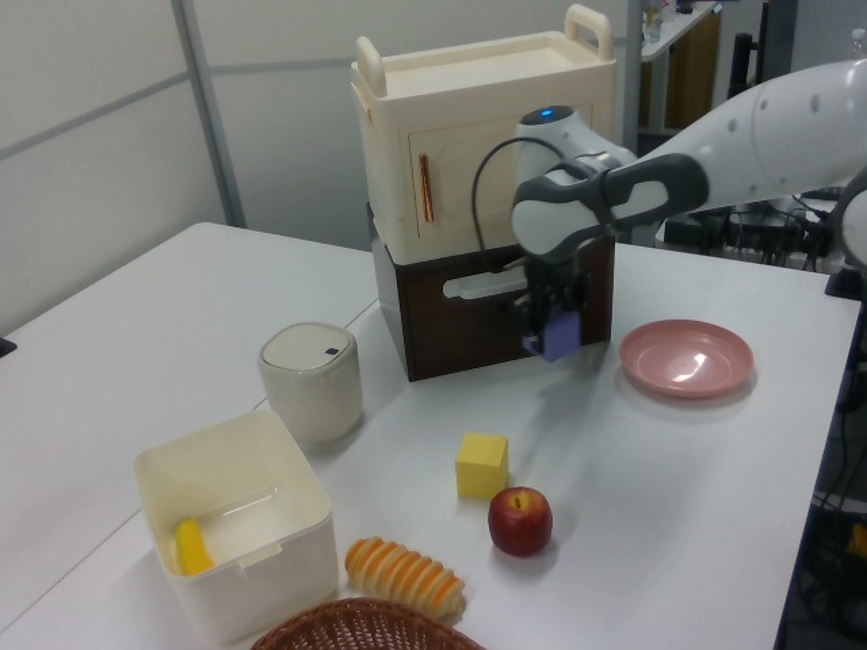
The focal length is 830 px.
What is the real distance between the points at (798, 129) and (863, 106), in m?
0.053
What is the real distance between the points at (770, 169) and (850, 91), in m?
0.094
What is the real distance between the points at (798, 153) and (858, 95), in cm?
6.6
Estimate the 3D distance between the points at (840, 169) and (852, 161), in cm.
1.4
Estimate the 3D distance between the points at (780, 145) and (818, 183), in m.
0.052
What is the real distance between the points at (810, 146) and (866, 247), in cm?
11.7
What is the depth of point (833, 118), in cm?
69.1
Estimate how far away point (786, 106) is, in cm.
72.4
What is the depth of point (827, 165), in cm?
71.7
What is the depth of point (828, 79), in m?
0.702
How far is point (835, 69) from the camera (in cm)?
70.6
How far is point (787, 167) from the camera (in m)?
0.739
